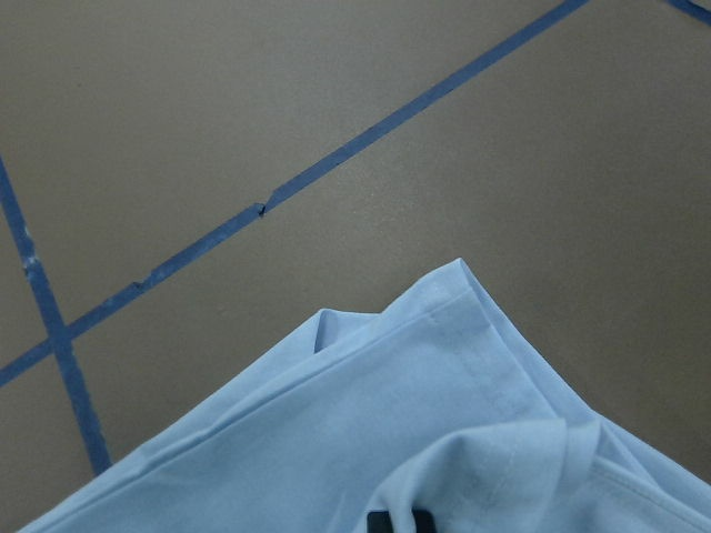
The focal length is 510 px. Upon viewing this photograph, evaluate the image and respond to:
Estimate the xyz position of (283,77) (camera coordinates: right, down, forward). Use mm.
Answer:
(-48, -122, 335)

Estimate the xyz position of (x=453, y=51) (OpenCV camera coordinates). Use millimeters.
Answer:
(60, -132, 318)

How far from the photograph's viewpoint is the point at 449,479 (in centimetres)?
18.5

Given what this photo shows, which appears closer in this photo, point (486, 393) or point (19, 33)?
point (486, 393)

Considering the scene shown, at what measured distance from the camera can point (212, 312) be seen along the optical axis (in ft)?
0.858

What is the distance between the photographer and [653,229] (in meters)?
0.241

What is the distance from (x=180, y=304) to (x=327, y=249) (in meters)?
0.082

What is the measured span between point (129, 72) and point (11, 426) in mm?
247

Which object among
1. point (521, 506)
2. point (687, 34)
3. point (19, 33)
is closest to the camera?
point (521, 506)

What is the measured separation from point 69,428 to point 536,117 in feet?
0.945

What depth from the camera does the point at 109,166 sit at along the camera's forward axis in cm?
32.6

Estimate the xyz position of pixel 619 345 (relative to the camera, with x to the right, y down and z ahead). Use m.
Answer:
(0.112, 0.034, 0.218)

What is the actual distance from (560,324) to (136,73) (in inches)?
12.88

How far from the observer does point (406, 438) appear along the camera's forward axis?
21.4cm

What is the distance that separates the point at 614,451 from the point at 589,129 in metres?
0.166

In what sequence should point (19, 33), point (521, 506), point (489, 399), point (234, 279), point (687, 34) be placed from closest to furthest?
point (521, 506) < point (489, 399) < point (234, 279) < point (687, 34) < point (19, 33)

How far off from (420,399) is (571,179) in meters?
0.136

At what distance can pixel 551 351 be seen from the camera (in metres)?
0.222

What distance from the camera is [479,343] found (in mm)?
224

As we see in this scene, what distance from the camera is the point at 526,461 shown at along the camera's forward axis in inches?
7.26

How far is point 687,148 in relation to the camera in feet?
0.844

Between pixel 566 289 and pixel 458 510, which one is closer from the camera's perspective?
pixel 458 510
